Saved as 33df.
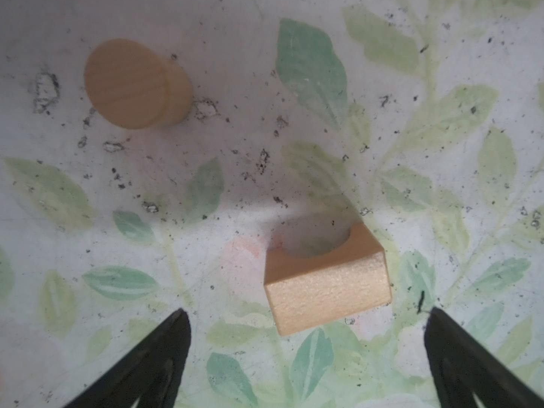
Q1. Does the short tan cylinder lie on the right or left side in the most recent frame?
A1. left

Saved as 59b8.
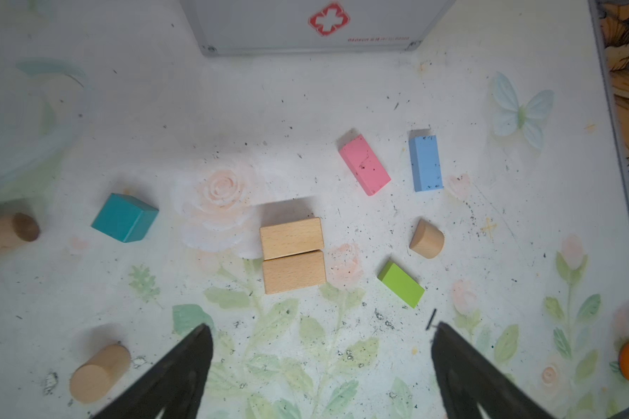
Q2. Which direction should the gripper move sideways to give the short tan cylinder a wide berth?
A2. left

